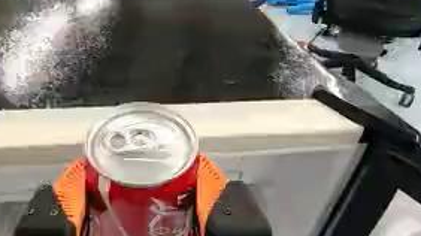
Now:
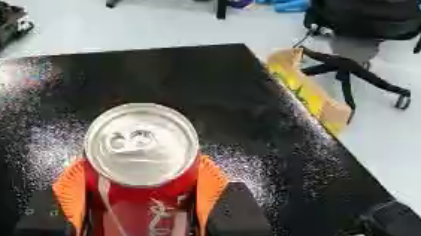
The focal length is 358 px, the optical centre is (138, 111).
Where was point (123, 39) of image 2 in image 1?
hidden
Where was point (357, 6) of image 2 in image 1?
[363, 3]
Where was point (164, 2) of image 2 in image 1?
hidden
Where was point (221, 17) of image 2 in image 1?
hidden
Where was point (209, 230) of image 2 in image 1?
on the gripper
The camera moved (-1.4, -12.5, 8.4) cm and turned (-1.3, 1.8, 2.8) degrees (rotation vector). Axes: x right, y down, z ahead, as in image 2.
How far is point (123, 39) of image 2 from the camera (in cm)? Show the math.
Match in image 1: hidden, so can't triangulate
Depth ~ 234.0 cm
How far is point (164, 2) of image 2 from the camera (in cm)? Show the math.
Match in image 1: hidden, so can't triangulate
Depth ~ 288.1 cm
